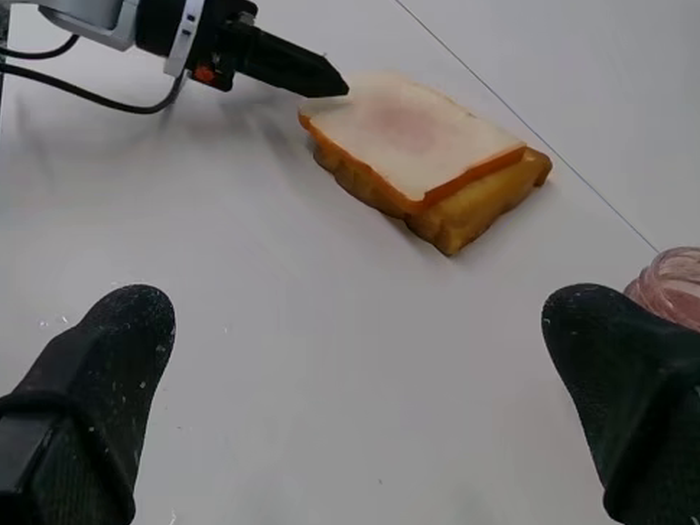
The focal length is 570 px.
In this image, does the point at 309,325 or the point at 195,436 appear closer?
the point at 195,436

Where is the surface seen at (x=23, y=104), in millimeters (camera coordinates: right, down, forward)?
(-243, -118, 405)

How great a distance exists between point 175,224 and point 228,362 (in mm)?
109

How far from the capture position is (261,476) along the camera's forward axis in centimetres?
23.4

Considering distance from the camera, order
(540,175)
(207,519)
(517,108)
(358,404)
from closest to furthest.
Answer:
(207,519), (358,404), (540,175), (517,108)

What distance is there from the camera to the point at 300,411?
0.257 m

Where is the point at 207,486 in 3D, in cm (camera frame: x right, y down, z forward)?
(-5.8, 9.2, 22.9)

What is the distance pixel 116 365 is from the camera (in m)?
0.076

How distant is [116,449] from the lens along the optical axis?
2.77 inches

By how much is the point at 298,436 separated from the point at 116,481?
18.4cm

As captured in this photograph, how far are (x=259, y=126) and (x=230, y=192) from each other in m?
0.078

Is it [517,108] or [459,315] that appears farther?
[517,108]

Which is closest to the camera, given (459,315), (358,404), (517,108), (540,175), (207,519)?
(207,519)

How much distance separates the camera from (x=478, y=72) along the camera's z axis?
509 millimetres

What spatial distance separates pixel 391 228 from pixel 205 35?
0.571 ft

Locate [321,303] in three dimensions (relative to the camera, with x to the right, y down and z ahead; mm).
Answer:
(-16, 22, 307)

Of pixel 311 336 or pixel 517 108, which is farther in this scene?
pixel 517 108

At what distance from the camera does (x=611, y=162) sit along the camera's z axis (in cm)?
43.0

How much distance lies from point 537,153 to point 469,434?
0.707 ft

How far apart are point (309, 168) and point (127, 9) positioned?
15.3 cm

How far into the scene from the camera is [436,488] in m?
0.241

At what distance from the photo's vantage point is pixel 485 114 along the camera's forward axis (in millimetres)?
463

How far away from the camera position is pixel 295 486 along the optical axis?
233 millimetres
